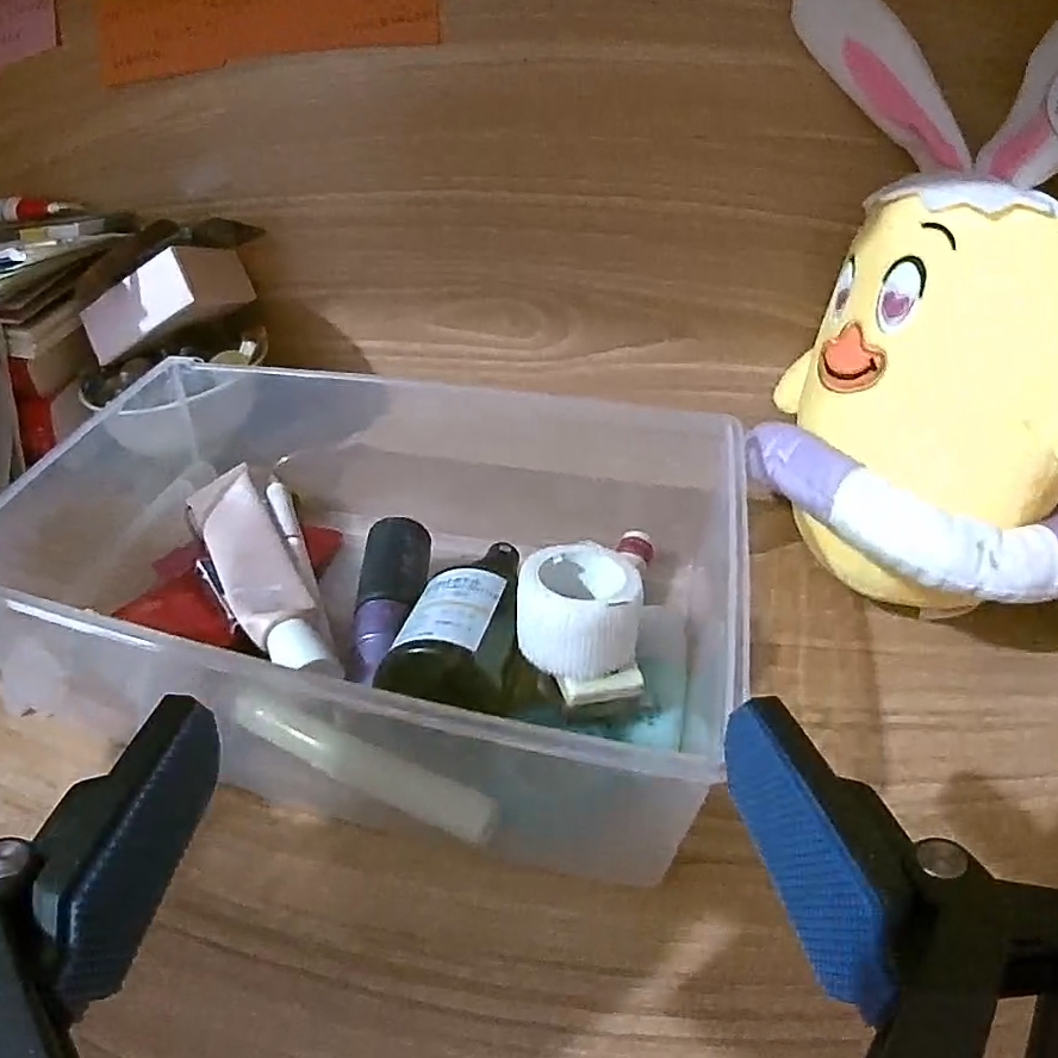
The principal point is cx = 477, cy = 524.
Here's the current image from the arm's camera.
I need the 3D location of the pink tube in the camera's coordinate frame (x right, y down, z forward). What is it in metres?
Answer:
-0.081, 0.021, 0.276
